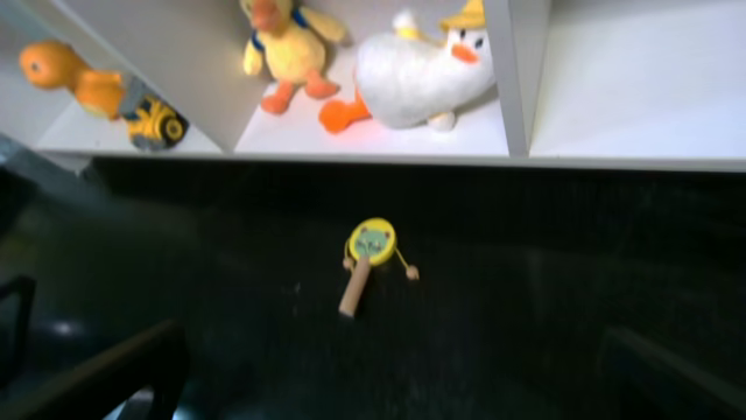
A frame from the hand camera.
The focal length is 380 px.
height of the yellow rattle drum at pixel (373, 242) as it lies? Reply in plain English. Its top is 1.6 centimetres up.
